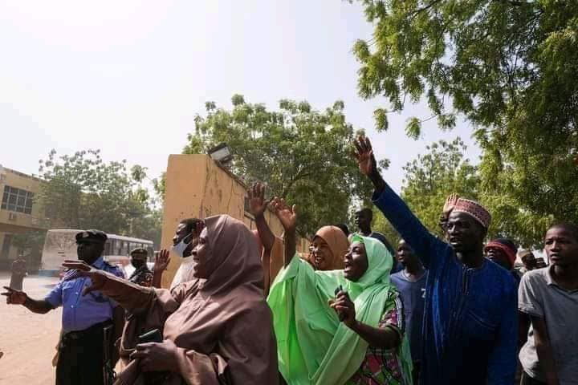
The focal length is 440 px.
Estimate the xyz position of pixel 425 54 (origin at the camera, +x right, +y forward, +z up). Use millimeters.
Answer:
(2429, 7805, 2458)

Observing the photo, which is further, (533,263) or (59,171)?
(59,171)

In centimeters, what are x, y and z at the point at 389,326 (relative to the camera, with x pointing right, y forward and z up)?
(59, 255, -78)

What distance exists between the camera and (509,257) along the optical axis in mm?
4688

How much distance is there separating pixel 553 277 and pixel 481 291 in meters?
0.78

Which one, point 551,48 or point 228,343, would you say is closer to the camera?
point 228,343

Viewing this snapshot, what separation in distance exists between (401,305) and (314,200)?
14.7 meters

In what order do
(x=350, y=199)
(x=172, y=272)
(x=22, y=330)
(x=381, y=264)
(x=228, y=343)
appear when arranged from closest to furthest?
1. (x=228, y=343)
2. (x=381, y=264)
3. (x=172, y=272)
4. (x=22, y=330)
5. (x=350, y=199)

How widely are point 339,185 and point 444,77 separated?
10.5 meters

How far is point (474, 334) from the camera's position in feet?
7.41

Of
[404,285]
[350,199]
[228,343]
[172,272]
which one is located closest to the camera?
[228,343]

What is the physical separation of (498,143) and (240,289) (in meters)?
7.00

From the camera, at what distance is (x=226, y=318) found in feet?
6.61

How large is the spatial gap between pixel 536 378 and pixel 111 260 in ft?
67.8

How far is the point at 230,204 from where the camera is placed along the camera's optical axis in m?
8.47

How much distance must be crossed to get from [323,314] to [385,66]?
6.16 meters

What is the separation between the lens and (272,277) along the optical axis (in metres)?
3.78

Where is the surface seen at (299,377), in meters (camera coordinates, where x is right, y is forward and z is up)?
(0.07, 2.93, -1.24)

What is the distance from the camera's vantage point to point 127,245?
80.6 ft

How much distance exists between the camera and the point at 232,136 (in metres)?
17.8

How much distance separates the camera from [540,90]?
20.1ft

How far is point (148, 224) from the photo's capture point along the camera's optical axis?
175 ft

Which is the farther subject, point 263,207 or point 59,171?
point 59,171
